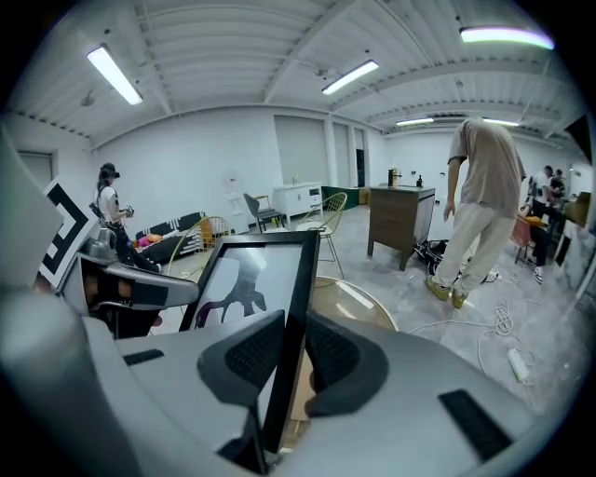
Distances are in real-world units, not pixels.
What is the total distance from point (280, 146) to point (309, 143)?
85.3 cm

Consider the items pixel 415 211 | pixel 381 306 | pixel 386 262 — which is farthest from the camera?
pixel 386 262

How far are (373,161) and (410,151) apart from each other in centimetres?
144.3

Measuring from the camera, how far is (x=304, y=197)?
9.913ft

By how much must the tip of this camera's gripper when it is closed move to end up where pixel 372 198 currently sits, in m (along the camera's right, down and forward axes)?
(0.728, -0.479, 1.137)

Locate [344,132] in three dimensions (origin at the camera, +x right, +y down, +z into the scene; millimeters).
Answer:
(1434, -3412, 3600)

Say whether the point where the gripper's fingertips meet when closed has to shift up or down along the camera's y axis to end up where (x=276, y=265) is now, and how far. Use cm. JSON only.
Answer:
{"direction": "up", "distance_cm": 3.0}

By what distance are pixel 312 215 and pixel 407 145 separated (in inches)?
178.13

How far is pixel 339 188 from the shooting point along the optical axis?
3.10 m

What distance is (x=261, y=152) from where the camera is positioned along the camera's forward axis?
2.67 meters

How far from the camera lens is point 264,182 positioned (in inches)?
114.54

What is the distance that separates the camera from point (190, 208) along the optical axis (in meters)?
2.34

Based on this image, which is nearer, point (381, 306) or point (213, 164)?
point (381, 306)

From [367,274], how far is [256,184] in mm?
2724

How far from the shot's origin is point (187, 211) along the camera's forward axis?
2.33 meters

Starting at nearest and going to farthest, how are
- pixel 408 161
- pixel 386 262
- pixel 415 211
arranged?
pixel 415 211, pixel 386 262, pixel 408 161

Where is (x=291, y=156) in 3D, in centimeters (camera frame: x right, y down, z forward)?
(-16.7, -209.8, 313.0)

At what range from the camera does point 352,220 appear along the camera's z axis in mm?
2751

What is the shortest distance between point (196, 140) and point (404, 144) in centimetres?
624.5

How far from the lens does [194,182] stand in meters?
2.23

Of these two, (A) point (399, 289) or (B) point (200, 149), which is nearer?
(A) point (399, 289)

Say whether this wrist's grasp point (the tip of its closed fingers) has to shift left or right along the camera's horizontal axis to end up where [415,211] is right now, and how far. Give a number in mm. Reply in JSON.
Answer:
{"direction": "right", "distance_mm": 960}

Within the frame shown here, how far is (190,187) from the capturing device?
87.73 inches

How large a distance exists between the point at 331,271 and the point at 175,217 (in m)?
2.98

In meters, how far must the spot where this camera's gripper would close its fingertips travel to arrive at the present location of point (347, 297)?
0.52

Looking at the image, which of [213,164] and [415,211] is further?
[213,164]

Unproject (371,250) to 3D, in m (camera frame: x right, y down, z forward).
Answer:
(0.816, 0.083, 1.464)
